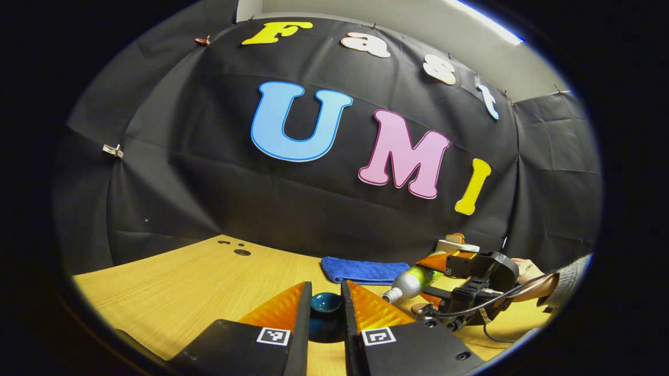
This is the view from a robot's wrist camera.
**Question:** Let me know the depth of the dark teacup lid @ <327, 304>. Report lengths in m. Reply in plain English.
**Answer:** Along the camera's viewing axis, the dark teacup lid @ <327, 304> is 0.109 meters out.

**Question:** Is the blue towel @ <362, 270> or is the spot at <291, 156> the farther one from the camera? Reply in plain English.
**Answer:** Ranking the blue towel @ <362, 270> and the spot at <291, 156> by depth, the farther comes out as the spot at <291, 156>.

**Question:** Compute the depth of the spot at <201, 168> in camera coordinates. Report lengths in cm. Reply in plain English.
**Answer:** Measured from the camera, the spot at <201, 168> is 53.3 centimeters away.

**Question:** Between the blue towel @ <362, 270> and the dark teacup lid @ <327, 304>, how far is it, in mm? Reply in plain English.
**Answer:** Measured point to point, the dark teacup lid @ <327, 304> and the blue towel @ <362, 270> are 443 millimeters apart.

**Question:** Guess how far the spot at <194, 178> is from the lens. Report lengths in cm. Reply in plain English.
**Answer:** The camera sees the spot at <194, 178> at a depth of 53.0 centimeters.

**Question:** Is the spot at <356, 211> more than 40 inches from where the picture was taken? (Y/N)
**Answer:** N

